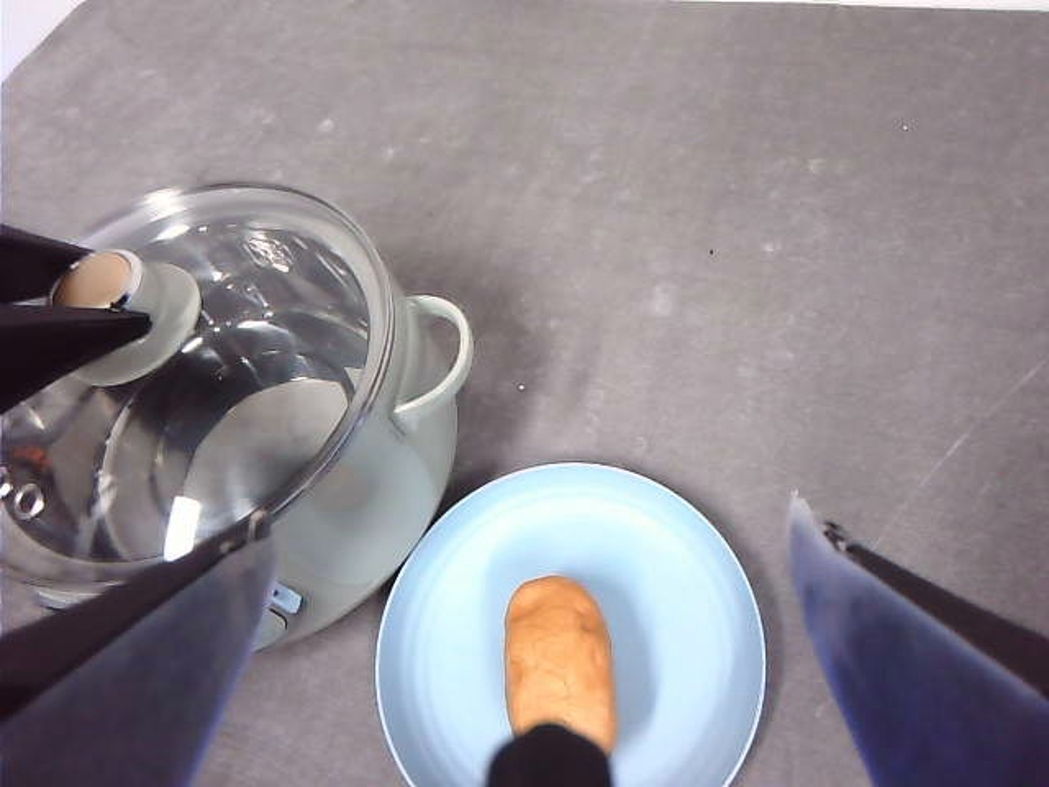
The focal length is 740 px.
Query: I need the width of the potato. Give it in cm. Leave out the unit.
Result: 5.0
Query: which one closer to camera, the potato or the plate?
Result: potato
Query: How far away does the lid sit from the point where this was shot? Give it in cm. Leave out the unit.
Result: 49.2
